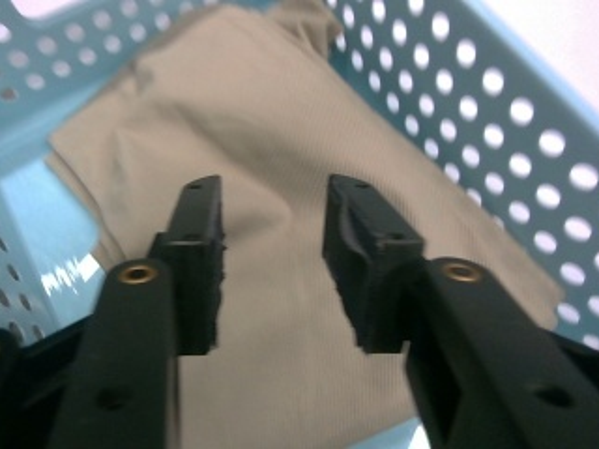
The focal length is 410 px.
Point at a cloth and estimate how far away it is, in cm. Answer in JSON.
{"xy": [229, 105], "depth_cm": 19.8}
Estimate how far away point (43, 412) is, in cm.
6.3
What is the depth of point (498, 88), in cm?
14.7
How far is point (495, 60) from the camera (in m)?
0.143
